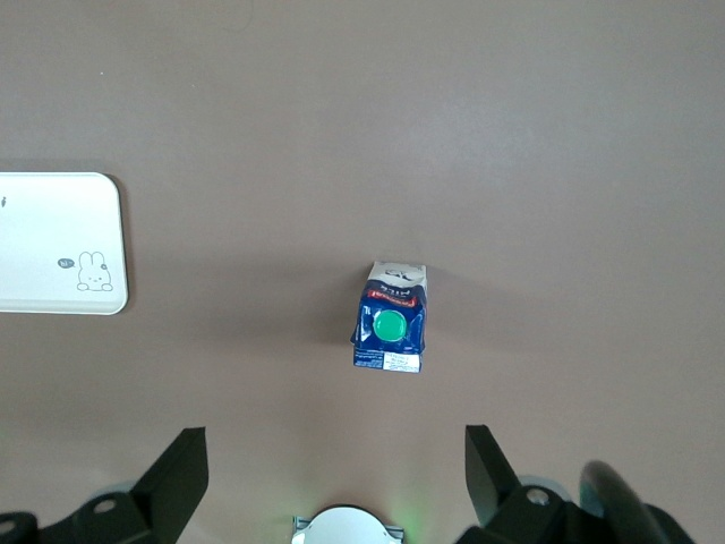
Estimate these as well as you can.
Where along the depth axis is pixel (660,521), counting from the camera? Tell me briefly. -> The range from the camera to pixel (660,521) is 0.09 metres.
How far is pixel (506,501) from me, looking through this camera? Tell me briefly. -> In this image, the depth of pixel (506,501) is roughly 0.11 metres.
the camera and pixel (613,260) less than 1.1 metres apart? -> yep
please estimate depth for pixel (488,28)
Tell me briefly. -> In this image, the depth of pixel (488,28) is roughly 0.57 metres.
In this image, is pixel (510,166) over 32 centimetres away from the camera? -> yep
